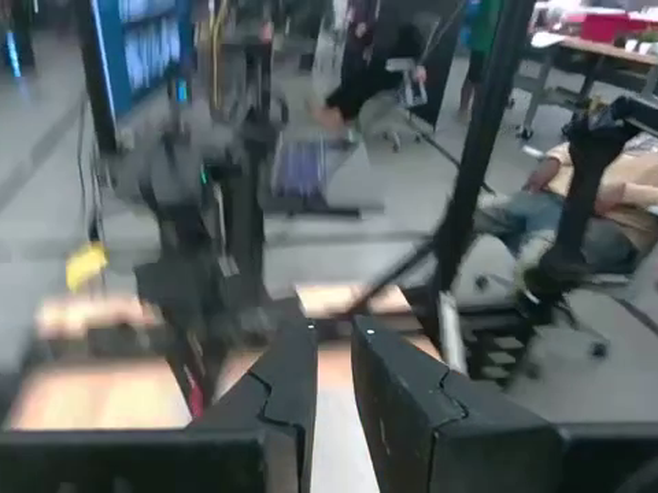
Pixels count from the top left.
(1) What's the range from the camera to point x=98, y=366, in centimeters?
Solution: Approx. 73.2 cm.
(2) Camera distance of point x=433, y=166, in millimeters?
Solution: Approx. 4047 mm.
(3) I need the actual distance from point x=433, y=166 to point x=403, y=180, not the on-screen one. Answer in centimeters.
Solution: Approx. 47.7 cm.
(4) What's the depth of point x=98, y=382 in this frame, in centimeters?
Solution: Approx. 70.4 cm.
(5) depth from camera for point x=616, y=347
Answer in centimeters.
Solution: Approx. 217.4 cm.
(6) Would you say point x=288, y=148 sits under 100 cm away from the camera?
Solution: No.
